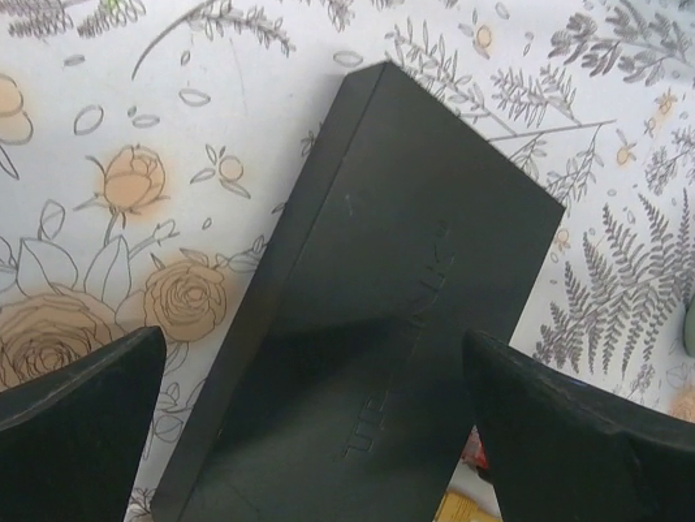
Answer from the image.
The offset in depth of the point at (x=595, y=106) relative to the point at (x=296, y=123) is 78mm.
In the depth comparison of the point at (x=100, y=26) and the box near (x=392, y=289), the closer one is the point at (x=100, y=26).
The box near (x=392, y=289) and the point at (x=381, y=90) are 62mm apart.
Looking through the camera, the point at (x=346, y=275) is about 157mm away.
From the look of it, the point at (x=535, y=425) is 102mm from the camera.
From the point at (x=376, y=451) to the point at (x=535, y=425) it is 83mm.
